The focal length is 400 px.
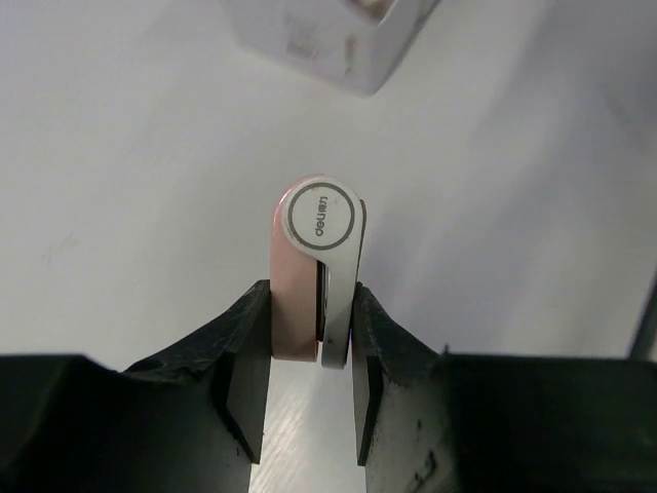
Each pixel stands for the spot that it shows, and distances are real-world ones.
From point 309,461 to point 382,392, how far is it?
0.712 ft

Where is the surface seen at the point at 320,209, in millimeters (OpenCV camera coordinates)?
(-2, -13, 125)

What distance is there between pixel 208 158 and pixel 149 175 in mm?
50

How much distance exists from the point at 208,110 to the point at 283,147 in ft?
0.258

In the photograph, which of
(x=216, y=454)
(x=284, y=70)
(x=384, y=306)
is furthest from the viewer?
(x=284, y=70)

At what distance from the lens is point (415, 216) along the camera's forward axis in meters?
0.304

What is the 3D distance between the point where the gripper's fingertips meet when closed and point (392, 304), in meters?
0.143

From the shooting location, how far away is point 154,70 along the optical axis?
0.369 meters

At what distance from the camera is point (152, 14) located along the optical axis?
1.294 ft

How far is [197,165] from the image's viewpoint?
329 millimetres

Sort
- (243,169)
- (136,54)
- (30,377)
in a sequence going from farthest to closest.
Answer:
(136,54)
(243,169)
(30,377)

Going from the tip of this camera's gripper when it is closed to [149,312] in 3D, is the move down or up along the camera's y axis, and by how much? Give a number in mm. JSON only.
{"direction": "down", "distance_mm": 28}

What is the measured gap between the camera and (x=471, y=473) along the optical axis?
1.34 inches

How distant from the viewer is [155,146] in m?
0.338

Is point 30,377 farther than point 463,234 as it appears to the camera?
No

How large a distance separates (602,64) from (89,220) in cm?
45.1

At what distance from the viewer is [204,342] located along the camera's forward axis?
0.294 feet

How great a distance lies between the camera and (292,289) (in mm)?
132

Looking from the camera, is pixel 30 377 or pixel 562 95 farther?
pixel 562 95

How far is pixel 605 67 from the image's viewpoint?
0.347 metres

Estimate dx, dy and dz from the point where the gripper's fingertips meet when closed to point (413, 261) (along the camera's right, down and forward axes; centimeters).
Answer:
(6.7, -0.9, 14.2)

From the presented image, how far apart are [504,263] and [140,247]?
10.65 inches

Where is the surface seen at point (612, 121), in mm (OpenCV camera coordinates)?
(233, -105, 327)

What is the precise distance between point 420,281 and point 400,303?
0.021 m

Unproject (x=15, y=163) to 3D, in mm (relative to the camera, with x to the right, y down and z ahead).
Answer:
(-266, -73, 339)

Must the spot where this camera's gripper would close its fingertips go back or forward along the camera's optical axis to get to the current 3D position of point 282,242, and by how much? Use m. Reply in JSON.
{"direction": "back", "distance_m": 0.019}
